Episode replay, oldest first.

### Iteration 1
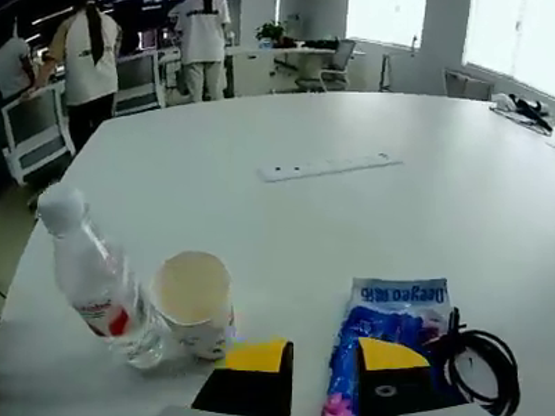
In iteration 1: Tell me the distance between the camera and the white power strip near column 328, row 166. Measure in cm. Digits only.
53.2
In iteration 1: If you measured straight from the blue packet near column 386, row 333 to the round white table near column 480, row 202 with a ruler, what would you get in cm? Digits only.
35.6

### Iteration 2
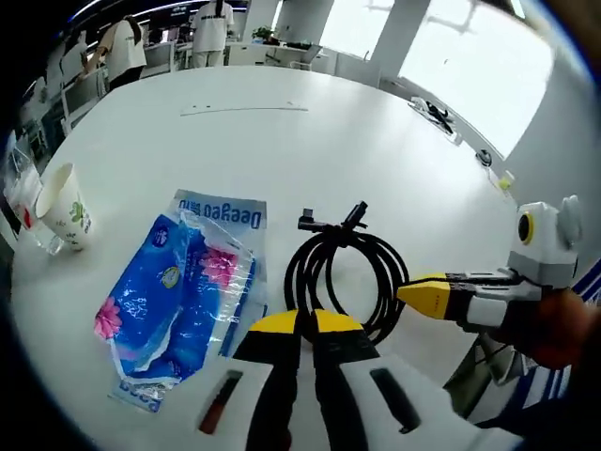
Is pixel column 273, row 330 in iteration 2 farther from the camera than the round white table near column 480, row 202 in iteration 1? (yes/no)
No.
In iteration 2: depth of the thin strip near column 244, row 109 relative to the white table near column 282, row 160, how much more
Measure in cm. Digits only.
8.3
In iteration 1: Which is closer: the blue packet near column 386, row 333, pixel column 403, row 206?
blue packet near column 386, row 333
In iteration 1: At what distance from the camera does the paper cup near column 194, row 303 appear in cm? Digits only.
23.0
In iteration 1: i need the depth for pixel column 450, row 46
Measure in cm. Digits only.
228.9
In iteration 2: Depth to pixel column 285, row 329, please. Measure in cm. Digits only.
8.8
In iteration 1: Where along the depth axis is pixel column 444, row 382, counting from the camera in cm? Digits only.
17.8
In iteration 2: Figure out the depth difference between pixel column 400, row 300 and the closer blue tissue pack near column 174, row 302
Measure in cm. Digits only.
4.2
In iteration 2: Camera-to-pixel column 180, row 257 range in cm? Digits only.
12.9
